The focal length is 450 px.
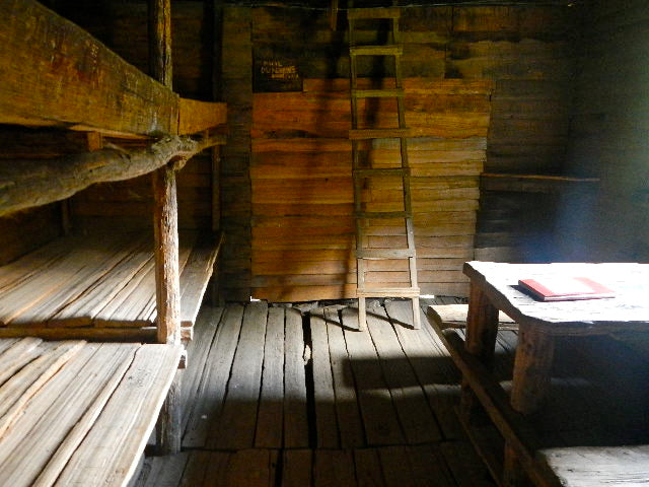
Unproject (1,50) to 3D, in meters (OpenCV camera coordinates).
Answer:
(-0.60, -0.36, 0.84)

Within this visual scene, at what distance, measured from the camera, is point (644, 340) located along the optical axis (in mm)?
3021

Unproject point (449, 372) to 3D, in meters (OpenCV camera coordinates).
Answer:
(1.06, 1.10, 3.85)

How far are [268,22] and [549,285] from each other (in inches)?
147

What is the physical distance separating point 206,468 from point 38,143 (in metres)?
2.44

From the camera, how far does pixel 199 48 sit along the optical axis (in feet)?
15.1

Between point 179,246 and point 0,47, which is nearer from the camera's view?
point 0,47

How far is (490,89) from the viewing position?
15.9ft

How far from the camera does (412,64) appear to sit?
4738 mm

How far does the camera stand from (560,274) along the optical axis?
2604 millimetres

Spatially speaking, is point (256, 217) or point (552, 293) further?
point (256, 217)

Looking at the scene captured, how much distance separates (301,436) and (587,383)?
79.3 inches

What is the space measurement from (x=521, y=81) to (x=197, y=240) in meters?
3.84

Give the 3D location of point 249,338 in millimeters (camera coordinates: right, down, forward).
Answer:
(-728, 926, 4418)

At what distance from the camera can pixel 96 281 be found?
328cm

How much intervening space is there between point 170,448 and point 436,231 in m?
3.54

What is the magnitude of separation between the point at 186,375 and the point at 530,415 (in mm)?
2647

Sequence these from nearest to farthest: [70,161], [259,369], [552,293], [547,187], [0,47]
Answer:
1. [0,47]
2. [70,161]
3. [552,293]
4. [259,369]
5. [547,187]

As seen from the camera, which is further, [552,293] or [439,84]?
[439,84]

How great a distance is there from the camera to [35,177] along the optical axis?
1.15 meters

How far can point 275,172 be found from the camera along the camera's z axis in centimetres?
486

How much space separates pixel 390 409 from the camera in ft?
11.0

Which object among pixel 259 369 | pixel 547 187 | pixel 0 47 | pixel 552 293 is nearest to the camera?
pixel 0 47
